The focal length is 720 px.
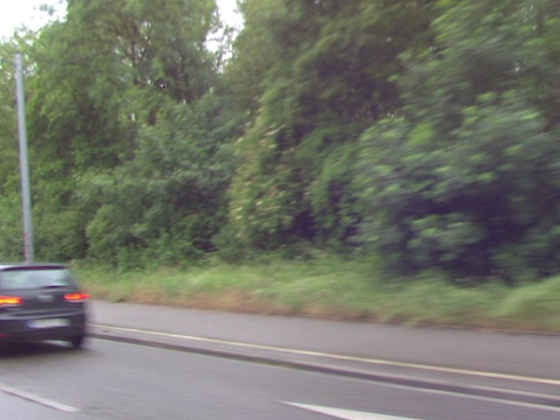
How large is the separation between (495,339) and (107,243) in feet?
61.0

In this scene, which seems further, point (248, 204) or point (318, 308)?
point (248, 204)

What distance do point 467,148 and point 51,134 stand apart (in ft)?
91.6

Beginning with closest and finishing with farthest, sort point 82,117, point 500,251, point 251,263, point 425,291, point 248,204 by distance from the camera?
point 425,291
point 500,251
point 248,204
point 251,263
point 82,117

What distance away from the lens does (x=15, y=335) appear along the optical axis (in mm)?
10805

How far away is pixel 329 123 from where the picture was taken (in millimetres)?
20861

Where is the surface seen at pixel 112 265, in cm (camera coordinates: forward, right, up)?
(2642, -579, -194)

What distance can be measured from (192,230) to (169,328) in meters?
9.36

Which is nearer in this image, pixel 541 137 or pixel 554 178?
pixel 541 137

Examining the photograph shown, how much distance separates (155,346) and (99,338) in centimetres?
146

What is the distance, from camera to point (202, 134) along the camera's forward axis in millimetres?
28388

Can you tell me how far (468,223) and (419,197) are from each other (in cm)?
110

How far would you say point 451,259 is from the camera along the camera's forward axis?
11.9 m

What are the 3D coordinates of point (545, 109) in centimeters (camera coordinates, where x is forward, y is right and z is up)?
(1323, 505, 189)

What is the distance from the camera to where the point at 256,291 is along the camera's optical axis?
624 inches

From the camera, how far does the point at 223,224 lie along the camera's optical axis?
24296 mm

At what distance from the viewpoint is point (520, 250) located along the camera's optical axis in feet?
41.2

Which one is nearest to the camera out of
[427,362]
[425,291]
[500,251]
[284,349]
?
[427,362]

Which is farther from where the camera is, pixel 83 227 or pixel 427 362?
pixel 83 227

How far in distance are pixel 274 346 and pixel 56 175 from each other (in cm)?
2756

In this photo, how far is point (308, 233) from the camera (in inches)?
893

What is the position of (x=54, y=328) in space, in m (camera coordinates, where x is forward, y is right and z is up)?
(11.02, -3.23, -1.70)

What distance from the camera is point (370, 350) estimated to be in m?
10.3
